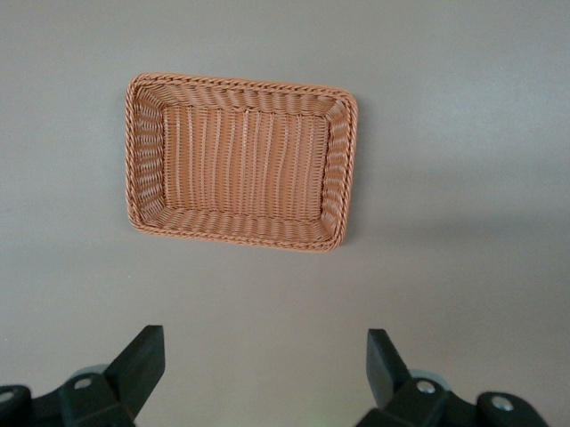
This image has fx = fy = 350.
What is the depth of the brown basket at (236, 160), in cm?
53.4
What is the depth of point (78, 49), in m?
0.559
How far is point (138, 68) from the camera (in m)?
0.559
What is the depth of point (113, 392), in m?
0.108
